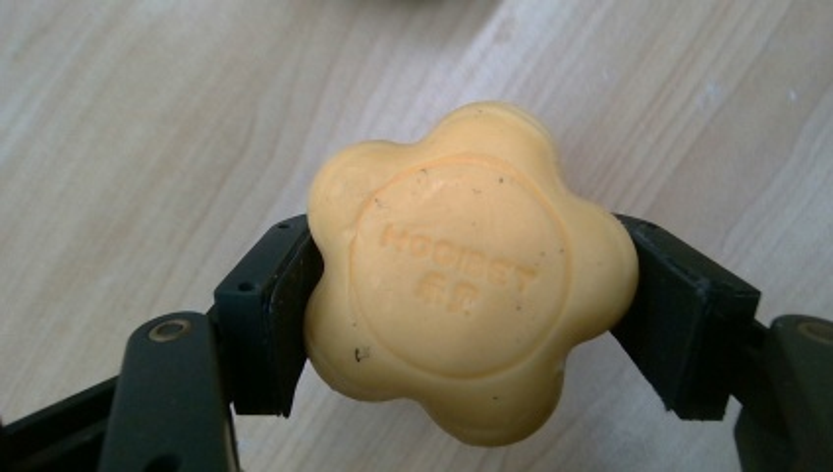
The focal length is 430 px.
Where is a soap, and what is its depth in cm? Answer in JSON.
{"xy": [482, 270], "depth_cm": 6.3}
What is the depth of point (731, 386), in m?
0.066
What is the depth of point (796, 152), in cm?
11.4
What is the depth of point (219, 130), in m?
0.144
